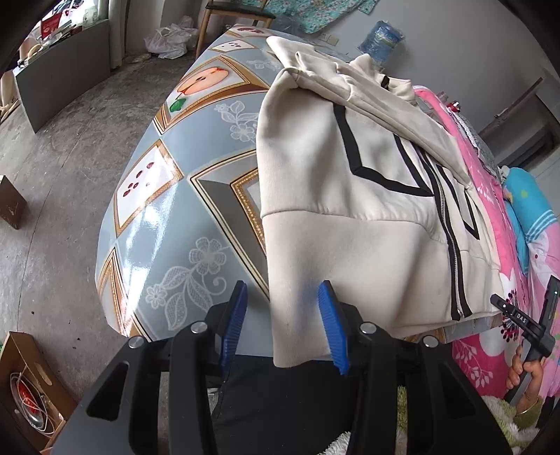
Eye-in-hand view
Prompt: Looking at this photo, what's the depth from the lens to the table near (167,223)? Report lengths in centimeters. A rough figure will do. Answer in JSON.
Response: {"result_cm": 12}

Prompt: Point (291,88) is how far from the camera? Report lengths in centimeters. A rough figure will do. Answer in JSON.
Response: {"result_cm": 20}

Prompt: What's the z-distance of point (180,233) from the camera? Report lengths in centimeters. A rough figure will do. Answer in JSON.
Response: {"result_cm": 12}

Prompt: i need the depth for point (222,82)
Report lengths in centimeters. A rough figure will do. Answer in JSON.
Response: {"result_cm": 19}

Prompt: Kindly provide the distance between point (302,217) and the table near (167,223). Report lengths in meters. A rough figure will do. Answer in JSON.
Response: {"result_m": 0.08}

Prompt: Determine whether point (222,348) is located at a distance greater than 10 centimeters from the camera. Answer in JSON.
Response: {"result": false}

